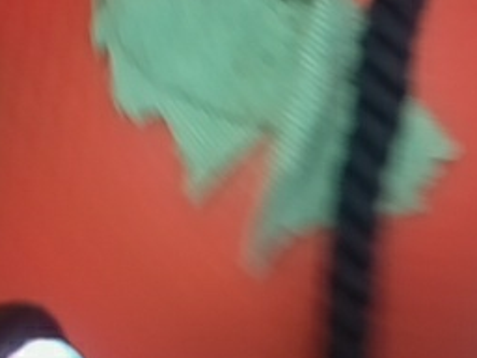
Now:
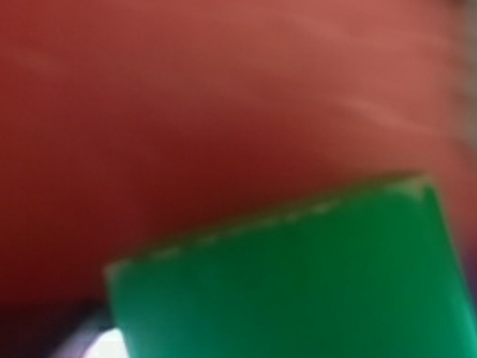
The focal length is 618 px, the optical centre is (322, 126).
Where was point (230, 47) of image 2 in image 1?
[30, 80]
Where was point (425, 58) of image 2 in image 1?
[92, 79]
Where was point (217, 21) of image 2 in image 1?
[26, 72]
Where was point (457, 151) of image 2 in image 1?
[104, 109]
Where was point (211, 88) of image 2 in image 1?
[24, 94]
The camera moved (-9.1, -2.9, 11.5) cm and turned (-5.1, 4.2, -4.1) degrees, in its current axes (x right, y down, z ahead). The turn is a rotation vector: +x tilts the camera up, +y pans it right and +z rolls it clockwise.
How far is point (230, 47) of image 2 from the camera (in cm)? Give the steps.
Match in image 1: (30, 80)
Lens distortion: too large to triangulate
Depth by eye ≈ 6.1 cm
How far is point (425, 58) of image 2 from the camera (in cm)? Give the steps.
Match in image 1: (92, 79)
Lens distortion: small
With the camera's turn undone = (92, 79) rotated by (5.1, -4.2, 4.1) degrees = (42, 2)
Shift in x = 42 - 425 = -383 px
Pixels from centre = 42 - 322 = -280 px
Depth = (focal length × move right - pixels from centre × move ahead) / shift = (618 × (-9.1) - (-280) × 11.5) / (-383) = (-5623.8 - (-3220)) / (-383) = -2403.8 / (-383) = 6.3 cm
